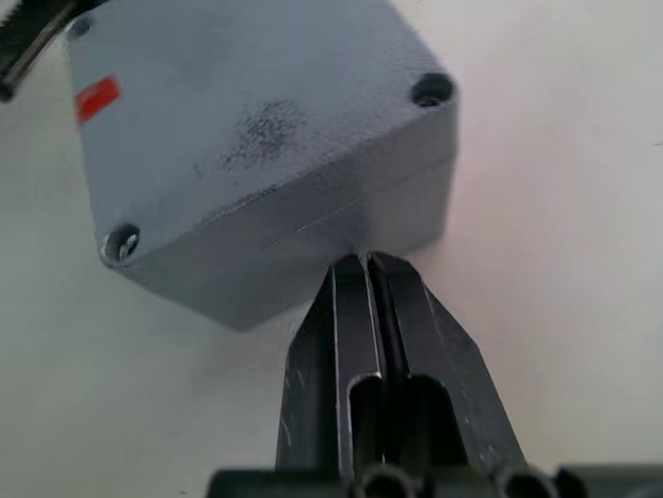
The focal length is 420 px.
How far do you reckon pixel <385, 87> is from pixel <364, 314>, in cm? Roughly is fine.
=> 4
Calculate the distance from pixel <122, 99> to pixel <130, 222>. (in cm) Roughly is fine.
=> 3
Need depth of pixel <130, 222> from the camera. (in cm) Roughly is fine.
=> 7
How far off is pixel <394, 119> from whoever took this picture, in cm? Roughly is fine.
=> 7
what is distance of pixel <122, 99> to the camera
(in cm) Roughly is fine.
=> 9
